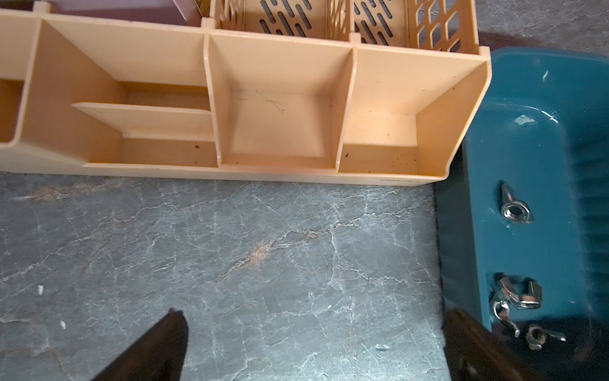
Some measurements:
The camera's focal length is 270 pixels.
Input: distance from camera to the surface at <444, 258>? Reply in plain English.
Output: The surface at <444, 258> appears at a camera distance of 0.221 metres.
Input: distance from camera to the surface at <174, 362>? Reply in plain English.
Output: The surface at <174, 362> appears at a camera distance of 0.094 metres.
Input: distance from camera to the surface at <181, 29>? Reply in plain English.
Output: The surface at <181, 29> appears at a camera distance of 0.137 metres.
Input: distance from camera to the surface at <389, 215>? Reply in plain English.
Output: The surface at <389, 215> appears at a camera distance of 0.235 metres.
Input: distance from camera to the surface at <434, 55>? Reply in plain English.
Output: The surface at <434, 55> appears at a camera distance of 0.149 metres.
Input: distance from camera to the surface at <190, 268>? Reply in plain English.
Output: The surface at <190, 268> appears at a camera distance of 0.217 metres.
